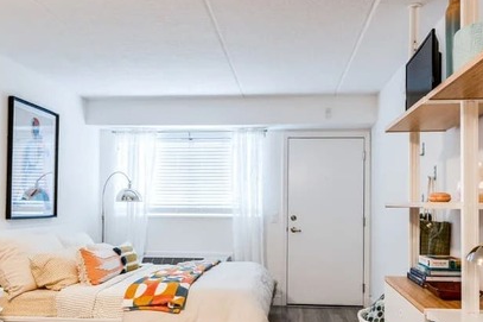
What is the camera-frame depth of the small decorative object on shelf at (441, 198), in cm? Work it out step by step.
Opposite edges: (427, 197), (451, 197)
Physical size across the view ≈ 13.1 cm
Size in pixels = 451 - 427 = 24 px
Focal length ≈ 410 px
Depth = focal length × physical size / size in pixels = 410 × 13.1 / 24 = 223.8 cm
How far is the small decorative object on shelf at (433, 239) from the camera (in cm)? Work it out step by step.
Opposite edges: (435, 220), (435, 255)
Physical size across the view ≈ 22.6 cm
Size in pixels = 255 - 220 = 35 px
Depth = focal length × physical size / size in pixels = 410 × 22.6 / 35 = 264.7 cm
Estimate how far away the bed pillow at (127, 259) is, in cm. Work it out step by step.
Opposite edges: (123, 243), (132, 270)
Physical size across the view ≈ 26.8 cm
Size in pixels = √((132 - 123)² + (270 - 243)²) = 28 px
Depth = focal length × physical size / size in pixels = 410 × 26.8 / 28 = 392.4 cm
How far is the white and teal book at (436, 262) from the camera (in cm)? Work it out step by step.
Opposite edges: (418, 260), (460, 264)
Physical size across the view ≈ 22.7 cm
Size in pixels = √((460 - 418)² + (264 - 260)²) = 42 px
Depth = focal length × physical size / size in pixels = 410 × 22.7 / 42 = 221.6 cm
